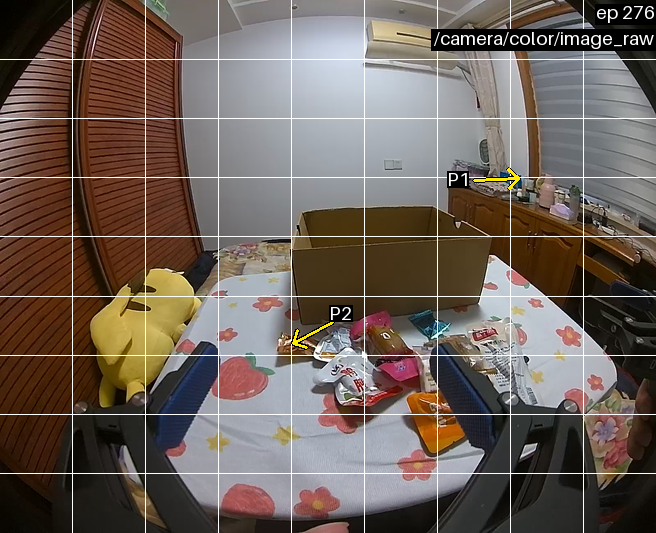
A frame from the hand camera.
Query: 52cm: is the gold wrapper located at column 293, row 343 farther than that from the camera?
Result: No
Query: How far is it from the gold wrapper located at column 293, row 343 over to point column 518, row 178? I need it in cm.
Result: Best guess: 218.9cm.
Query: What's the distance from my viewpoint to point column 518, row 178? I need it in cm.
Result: 151.2cm from the camera.
